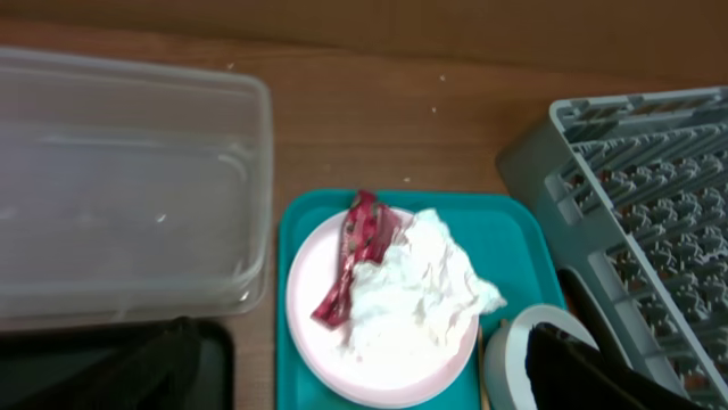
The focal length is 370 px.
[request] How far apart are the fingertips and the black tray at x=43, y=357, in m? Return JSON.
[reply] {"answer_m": 0.317}
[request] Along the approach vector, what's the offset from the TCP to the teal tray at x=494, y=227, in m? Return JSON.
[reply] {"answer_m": 0.310}
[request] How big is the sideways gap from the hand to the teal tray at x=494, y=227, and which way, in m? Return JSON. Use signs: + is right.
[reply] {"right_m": 0.152}
